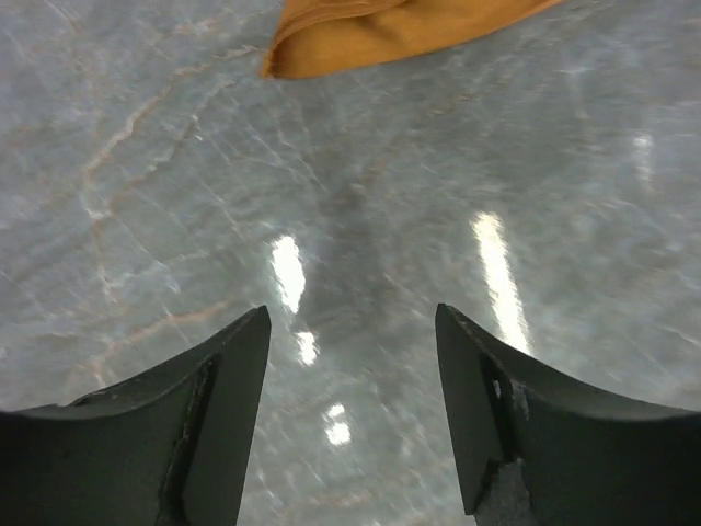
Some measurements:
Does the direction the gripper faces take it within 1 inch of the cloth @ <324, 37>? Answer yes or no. No
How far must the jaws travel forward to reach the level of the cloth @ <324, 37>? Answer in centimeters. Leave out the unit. 12.0
